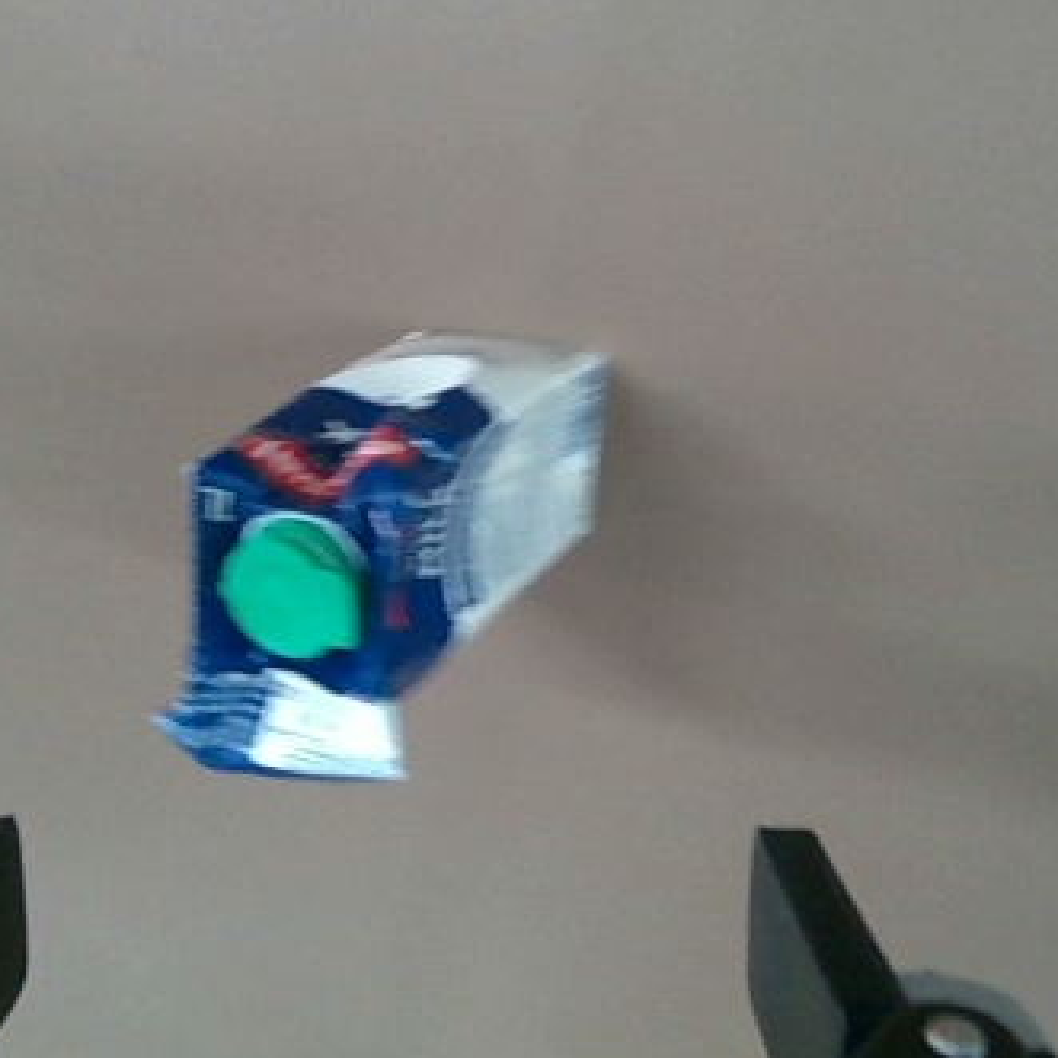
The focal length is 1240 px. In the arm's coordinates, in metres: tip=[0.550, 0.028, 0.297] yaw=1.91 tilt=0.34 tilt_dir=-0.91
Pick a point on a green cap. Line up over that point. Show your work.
Green cap: pixel (286, 580)
Where the gripper would land: (711, 395)
Error right in the picture ≈ -0.069 m
Error up in the picture ≈ -0.005 m
Picture right, in the arm's axes = (cos(yaw), sin(yaw)) = (cos(1.91), sin(1.91)) = (-0.333, 0.943)
Picture up, in the arm's axes = (-sin(yaw), cos(yaw)) = (-0.943, -0.333)
Move = error right × picture right + error up × picture up = -0.069 × (-0.333, 0.943) + (-0.005) × (-0.943, -0.333) = (0.028, -0.063) m
New position = tip + move = (0.550, 0.028) + (0.028, -0.063) = (0.578, -0.035) m
Distance to move = √(0.028² + (-0.063)²) = 0.069 m
Lined up to begin with (within 0.02 m)? 0.069 ≥ 0.02, so no
